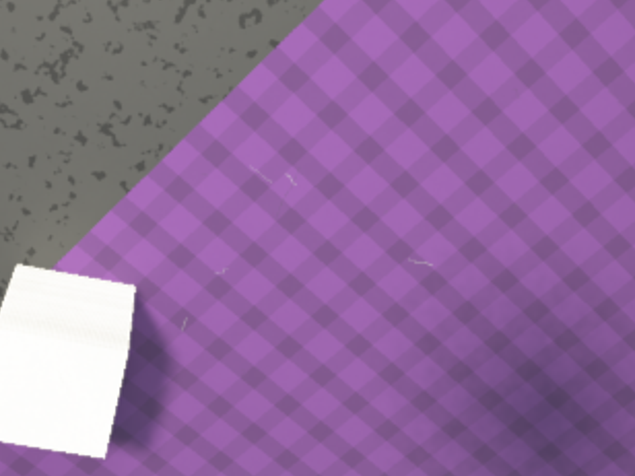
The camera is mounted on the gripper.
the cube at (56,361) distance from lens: 205 mm.
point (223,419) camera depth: 253 mm.
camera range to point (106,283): 229 mm.
